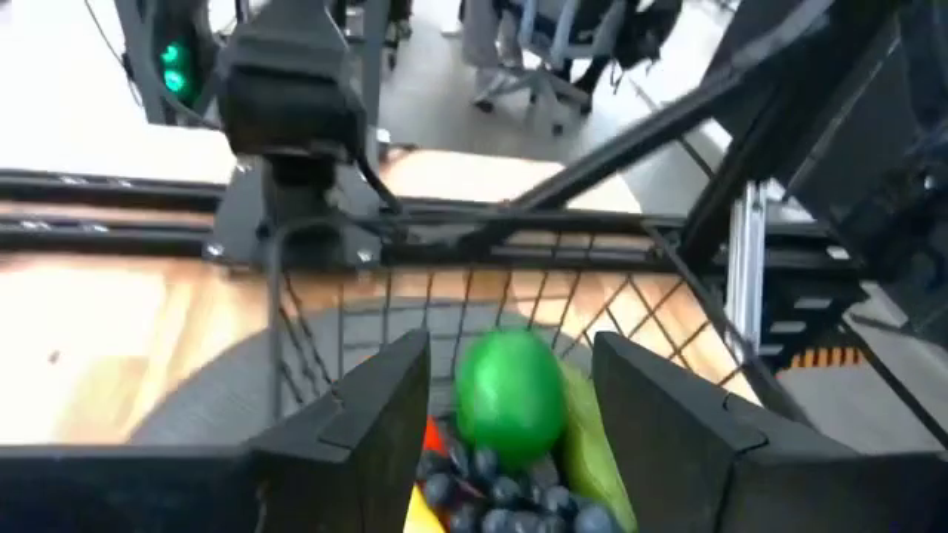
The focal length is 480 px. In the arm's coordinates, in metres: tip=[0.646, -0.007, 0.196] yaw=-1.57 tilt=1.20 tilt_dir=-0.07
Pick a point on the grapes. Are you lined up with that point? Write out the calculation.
Grapes: pixel (489, 487)
Going straight down, the gripper lands: below the image
Gap right in the image ≈ 0.024 m
Gap up in the image ≈ 0.041 m
Image right, in the arm's axes = (cos(yaw), sin(yaw)) = (cos(-1.57), sin(-1.57)) = (0.001, -1.000)
Image up, in the arm's axes = (-sin(yaw), cos(yaw)) = (1.000, 0.001)
Move = gap right · image right + gap up · image up = 0.024 · (0.001, -1.000) + 0.041 · (1.000, 0.001) = (0.041, -0.024) m
Goal = tip + move = (0.646, -0.007) + (0.041, -0.024) = (0.687, -0.031) m
Length of the move = √(0.041² + (-0.024)²) = 0.048 m
Lined up (within 0.02 m)? 0.048 ≥ 0.02, so no
